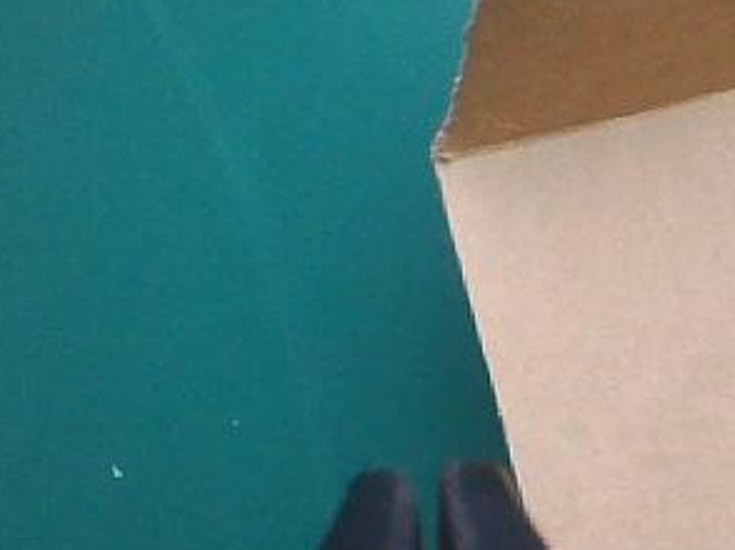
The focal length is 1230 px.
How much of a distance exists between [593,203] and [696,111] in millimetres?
41

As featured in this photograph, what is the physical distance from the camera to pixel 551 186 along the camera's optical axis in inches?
12.75

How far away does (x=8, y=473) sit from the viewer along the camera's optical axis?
1.477 feet

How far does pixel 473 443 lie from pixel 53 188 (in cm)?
18.7

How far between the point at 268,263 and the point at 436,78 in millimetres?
85

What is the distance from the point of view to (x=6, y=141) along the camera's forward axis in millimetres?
471

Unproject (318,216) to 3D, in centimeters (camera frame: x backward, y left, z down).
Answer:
(-41.6, 1.6, -2.0)

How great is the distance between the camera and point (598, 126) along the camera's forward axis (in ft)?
1.082

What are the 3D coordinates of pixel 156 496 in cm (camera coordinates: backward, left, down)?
(-42.6, 7.1, 7.5)

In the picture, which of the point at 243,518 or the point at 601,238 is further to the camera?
the point at 243,518

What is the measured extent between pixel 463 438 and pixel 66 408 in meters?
0.148

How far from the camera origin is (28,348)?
454 millimetres

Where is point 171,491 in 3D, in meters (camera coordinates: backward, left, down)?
(-0.424, 0.066, 0.073)

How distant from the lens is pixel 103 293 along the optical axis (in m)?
0.446

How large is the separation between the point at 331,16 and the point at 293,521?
171 mm

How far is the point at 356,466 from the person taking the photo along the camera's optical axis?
15.73 inches

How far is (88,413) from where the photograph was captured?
17.37 inches

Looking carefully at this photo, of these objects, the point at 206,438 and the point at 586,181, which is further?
the point at 206,438

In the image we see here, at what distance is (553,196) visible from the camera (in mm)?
323

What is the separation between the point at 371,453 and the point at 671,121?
144 mm

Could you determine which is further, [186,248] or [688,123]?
[186,248]
